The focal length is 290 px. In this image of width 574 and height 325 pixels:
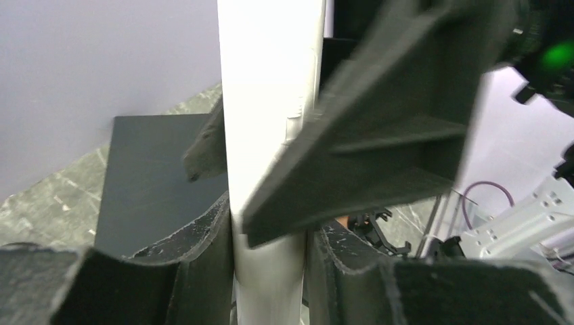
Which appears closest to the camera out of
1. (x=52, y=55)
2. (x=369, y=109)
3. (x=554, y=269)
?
(x=369, y=109)

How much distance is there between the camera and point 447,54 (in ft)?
0.301

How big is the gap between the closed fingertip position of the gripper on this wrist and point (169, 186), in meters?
0.469

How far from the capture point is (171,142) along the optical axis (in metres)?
0.634

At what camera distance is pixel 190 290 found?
6.6 centimetres

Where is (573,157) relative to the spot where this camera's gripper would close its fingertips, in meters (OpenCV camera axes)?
(0.360, -0.026, 0.207)

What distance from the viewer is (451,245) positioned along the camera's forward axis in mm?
531

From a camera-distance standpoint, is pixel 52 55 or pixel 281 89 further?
pixel 52 55

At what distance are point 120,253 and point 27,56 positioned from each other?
34.6 cm

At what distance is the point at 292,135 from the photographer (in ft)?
0.309

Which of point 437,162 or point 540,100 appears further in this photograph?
point 540,100

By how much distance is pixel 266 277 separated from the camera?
112 mm

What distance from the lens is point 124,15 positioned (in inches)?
21.51

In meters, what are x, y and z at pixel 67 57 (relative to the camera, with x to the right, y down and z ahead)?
(-0.384, -0.187, 0.506)

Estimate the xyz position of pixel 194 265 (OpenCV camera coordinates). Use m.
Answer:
(-0.022, 0.024, 0.068)

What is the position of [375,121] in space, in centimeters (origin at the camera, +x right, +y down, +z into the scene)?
(2.6, -1.3, 8.6)

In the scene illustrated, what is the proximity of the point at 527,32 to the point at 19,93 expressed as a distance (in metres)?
0.653

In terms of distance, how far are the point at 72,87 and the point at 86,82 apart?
27 millimetres

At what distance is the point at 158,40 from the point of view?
0.638m

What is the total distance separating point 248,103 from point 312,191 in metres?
0.034

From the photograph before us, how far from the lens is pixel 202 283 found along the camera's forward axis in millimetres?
75

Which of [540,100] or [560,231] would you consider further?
[540,100]

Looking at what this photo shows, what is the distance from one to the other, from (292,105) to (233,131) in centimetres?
2.2

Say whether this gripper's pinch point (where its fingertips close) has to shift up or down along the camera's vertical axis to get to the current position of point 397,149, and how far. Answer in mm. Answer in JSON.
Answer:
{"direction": "up", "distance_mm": 22}

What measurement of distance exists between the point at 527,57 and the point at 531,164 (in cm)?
62.8

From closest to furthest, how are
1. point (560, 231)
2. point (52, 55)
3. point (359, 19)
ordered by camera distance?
point (359, 19)
point (560, 231)
point (52, 55)

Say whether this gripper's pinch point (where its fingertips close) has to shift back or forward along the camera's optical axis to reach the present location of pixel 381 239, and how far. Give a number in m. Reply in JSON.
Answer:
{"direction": "forward", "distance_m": 0.280}
